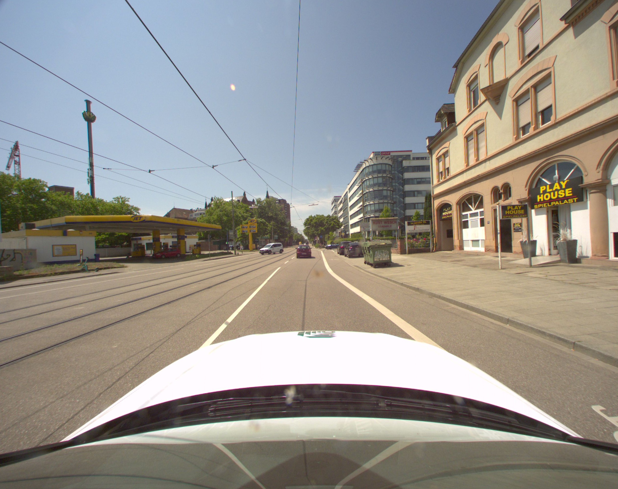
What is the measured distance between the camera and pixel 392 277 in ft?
30.8

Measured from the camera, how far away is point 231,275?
12.7 meters

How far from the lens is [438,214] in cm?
2016

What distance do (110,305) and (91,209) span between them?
240 feet

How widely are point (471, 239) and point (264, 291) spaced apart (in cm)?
1520

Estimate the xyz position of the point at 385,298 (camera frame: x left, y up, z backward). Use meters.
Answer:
(-1.98, -1.50, -6.30)

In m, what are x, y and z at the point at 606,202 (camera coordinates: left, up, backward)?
(-10.29, 1.41, -8.13)

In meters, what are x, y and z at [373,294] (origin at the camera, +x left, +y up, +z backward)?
(-1.77, -1.50, -6.85)

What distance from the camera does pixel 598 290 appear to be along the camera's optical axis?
541 centimetres

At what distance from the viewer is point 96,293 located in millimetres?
8886

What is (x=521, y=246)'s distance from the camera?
11.2m

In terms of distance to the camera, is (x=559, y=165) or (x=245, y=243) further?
(x=245, y=243)

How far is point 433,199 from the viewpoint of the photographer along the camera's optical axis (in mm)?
20441

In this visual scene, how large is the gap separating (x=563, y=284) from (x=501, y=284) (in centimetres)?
130

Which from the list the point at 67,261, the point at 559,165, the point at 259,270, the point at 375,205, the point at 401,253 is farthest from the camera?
the point at 375,205

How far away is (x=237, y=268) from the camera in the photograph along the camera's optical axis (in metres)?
16.7

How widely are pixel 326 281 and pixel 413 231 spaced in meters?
14.1

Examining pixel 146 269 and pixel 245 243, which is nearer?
pixel 146 269

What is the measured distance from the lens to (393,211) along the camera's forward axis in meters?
56.6

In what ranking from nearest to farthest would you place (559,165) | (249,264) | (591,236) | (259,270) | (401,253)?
(591,236)
(559,165)
(259,270)
(249,264)
(401,253)

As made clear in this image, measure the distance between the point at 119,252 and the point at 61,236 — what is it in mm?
37423

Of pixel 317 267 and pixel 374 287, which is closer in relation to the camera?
pixel 374 287

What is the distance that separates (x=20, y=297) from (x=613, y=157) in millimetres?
21816
